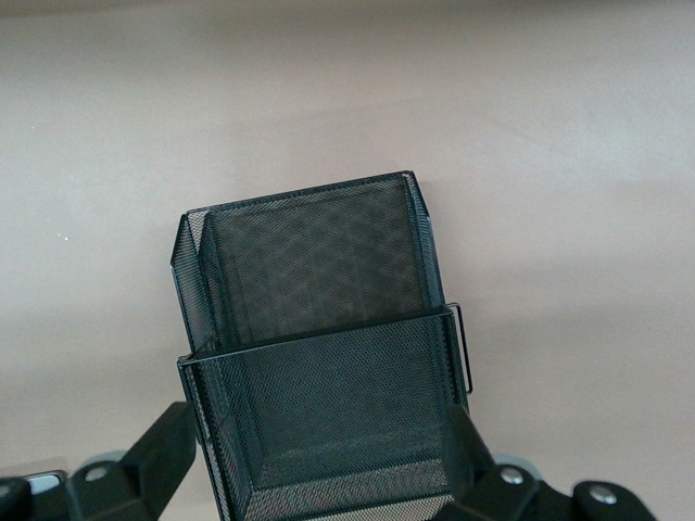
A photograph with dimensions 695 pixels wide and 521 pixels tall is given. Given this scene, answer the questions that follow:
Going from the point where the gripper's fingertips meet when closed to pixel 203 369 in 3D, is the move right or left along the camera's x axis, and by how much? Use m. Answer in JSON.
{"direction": "left", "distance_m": 0.127}

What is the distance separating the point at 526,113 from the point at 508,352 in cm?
29.2

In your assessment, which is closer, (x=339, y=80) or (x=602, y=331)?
(x=339, y=80)

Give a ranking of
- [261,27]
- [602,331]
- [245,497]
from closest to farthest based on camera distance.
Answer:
[245,497], [261,27], [602,331]

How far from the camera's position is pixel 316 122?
494 millimetres

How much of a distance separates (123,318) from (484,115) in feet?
1.65

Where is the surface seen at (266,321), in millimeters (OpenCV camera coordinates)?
(-103, 73, 517)

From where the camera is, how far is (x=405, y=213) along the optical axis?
1.653ft

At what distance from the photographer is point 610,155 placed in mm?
502

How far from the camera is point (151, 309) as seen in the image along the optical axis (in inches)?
20.32

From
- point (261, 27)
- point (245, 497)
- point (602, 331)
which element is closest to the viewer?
point (245, 497)

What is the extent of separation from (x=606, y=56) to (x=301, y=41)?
35.9 cm

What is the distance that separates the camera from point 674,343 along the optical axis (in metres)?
0.53

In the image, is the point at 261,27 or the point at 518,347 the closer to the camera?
the point at 261,27

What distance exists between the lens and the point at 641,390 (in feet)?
1.76

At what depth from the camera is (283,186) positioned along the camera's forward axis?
501mm

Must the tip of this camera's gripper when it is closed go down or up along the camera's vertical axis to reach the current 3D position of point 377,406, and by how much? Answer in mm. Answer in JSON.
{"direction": "down", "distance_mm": 119}

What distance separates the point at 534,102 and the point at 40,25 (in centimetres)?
57.9

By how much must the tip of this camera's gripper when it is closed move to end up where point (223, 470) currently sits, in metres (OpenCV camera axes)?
(-0.113, 0.143, 0.242)

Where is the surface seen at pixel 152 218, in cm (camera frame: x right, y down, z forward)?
(-23.8, -5.2, 50.3)

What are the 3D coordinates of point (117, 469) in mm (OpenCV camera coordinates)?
(-62, 55, 111)

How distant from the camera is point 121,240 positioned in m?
0.51

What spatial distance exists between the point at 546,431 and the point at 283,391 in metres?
0.34

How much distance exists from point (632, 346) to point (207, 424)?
513 millimetres

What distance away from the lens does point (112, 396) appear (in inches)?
20.79

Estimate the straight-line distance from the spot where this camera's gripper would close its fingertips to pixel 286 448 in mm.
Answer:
411
